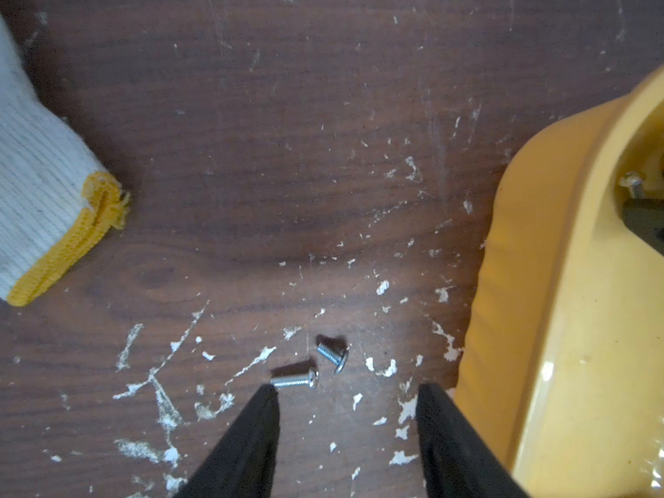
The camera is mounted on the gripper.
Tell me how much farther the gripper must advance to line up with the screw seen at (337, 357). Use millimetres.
42 mm
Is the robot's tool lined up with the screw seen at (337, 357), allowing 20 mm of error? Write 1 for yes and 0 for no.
0
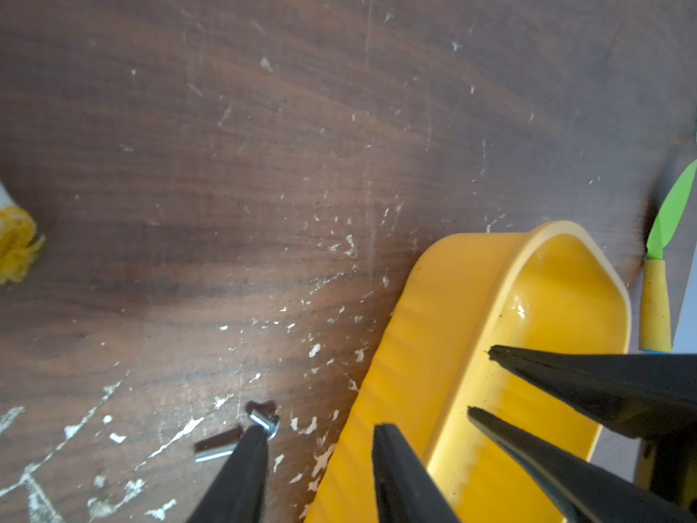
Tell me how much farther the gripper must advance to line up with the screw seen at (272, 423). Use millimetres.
42 mm
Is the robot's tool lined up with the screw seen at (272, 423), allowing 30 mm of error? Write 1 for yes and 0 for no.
0
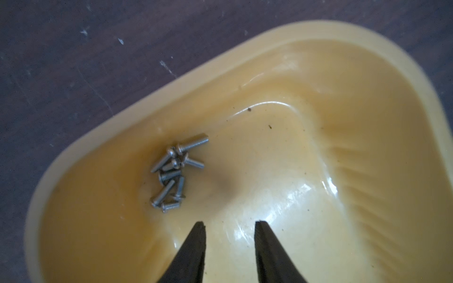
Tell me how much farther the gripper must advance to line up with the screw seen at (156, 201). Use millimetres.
27 mm
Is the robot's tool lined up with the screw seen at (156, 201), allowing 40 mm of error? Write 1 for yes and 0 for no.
0
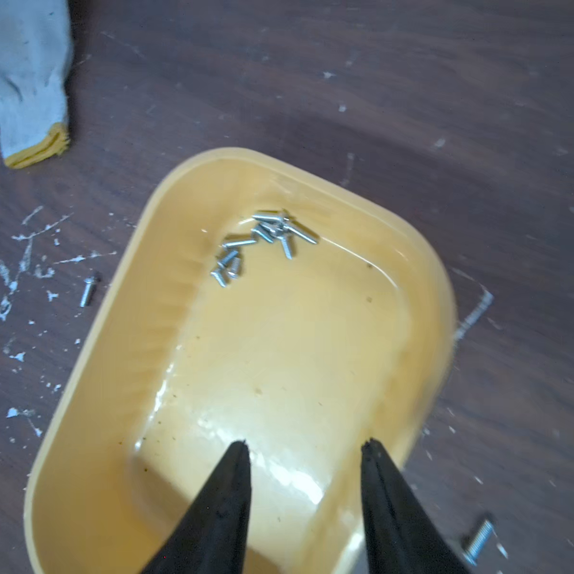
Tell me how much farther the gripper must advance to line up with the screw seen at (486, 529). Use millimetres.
41 mm
